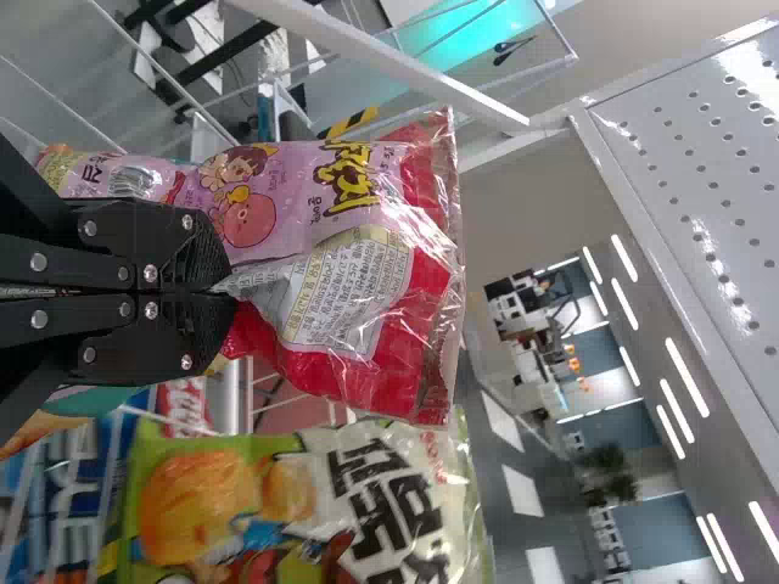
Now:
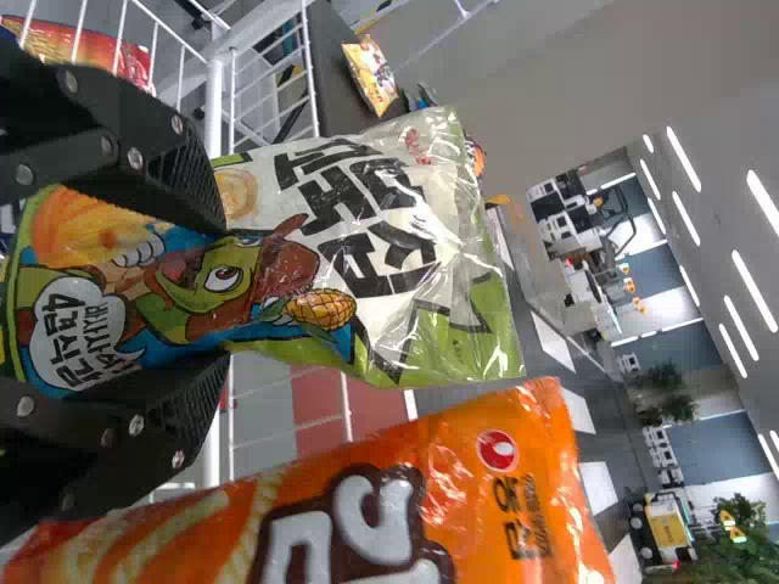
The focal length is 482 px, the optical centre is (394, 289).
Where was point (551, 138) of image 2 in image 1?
[503, 244]
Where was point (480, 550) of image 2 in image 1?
out of view
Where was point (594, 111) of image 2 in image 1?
[541, 224]
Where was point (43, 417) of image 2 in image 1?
on the gripper
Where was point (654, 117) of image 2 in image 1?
[592, 232]
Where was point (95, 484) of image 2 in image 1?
on the gripper
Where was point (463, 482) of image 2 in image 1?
out of view
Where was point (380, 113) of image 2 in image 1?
hidden
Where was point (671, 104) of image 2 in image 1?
[607, 222]
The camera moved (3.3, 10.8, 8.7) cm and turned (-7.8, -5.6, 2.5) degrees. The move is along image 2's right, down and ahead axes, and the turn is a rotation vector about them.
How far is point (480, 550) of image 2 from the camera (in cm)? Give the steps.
Same point in image 1: out of view, so can't triangulate
Depth by eye: about 14.3 cm
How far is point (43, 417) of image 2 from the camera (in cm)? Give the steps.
Same point in image 1: it moves with the camera, so can't triangulate
Depth by eye: about 9.7 cm
